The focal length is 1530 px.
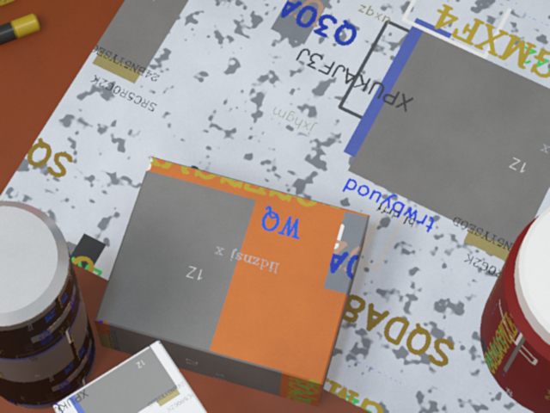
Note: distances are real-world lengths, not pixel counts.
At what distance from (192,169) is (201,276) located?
0.053m

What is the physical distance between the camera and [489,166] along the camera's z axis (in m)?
0.768

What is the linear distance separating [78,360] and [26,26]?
0.637ft

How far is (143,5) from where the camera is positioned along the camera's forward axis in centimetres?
79.8

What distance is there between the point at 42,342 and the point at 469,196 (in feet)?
0.796

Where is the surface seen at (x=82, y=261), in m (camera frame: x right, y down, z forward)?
(-0.093, 0.027, 0.744)

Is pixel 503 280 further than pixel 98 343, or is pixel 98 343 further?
pixel 98 343

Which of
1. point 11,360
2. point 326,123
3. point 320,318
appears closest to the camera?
point 11,360

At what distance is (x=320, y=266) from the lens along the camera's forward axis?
702 mm

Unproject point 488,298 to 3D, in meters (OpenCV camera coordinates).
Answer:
(0.100, 0.043, 0.718)

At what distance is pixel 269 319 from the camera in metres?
0.692

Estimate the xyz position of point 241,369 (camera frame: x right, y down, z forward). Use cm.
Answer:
(-1.5, 7.4, 69.6)

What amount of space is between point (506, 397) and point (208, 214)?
166 millimetres

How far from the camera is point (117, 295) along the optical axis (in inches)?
27.35

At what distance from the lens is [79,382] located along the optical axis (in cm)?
70.5

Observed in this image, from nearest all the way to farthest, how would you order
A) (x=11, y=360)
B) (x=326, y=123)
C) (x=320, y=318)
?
(x=11, y=360) < (x=320, y=318) < (x=326, y=123)

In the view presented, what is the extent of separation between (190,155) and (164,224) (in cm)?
6.8

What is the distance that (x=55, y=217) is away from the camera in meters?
0.752

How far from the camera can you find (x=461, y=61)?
79.0 cm

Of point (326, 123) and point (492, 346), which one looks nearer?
point (492, 346)

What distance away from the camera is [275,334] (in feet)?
2.262

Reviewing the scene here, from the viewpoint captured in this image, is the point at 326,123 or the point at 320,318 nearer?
the point at 320,318

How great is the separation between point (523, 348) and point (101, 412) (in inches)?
8.24
